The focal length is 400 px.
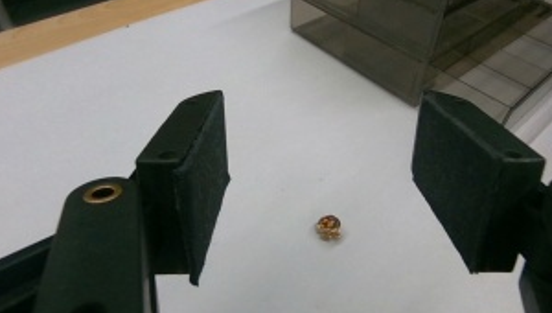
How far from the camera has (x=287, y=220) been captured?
0.690 feet

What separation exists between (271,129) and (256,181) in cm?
4.3

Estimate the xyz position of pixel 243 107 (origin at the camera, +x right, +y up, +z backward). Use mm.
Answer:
(-22, 34, -273)

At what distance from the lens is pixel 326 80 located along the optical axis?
29.3 cm

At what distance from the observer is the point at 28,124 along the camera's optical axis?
263 mm

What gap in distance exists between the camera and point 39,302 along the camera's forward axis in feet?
0.17

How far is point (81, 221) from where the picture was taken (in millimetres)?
67

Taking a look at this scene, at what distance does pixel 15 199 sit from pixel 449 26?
267 mm

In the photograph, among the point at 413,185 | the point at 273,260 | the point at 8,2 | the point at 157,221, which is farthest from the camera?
the point at 8,2

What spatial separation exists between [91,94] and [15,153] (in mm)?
63

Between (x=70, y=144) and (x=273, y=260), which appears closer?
(x=273, y=260)

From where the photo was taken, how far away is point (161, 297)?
0.18 m

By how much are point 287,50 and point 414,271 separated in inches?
7.90

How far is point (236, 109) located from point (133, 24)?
0.15 meters

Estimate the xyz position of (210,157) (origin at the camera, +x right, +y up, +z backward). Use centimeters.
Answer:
(-1.5, 0.0, -9.2)

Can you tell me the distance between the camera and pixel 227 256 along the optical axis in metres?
0.20

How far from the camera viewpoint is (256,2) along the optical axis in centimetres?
37.9

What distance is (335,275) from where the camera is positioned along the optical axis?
7.43 inches

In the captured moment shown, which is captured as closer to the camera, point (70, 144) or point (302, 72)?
point (70, 144)

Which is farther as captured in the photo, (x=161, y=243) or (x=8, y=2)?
(x=8, y=2)

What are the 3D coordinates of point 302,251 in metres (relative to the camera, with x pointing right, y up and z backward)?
(0.013, -0.046, -0.198)

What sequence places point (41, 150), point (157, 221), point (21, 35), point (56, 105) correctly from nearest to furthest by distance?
point (157, 221) → point (41, 150) → point (56, 105) → point (21, 35)

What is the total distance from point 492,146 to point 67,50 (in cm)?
33.4
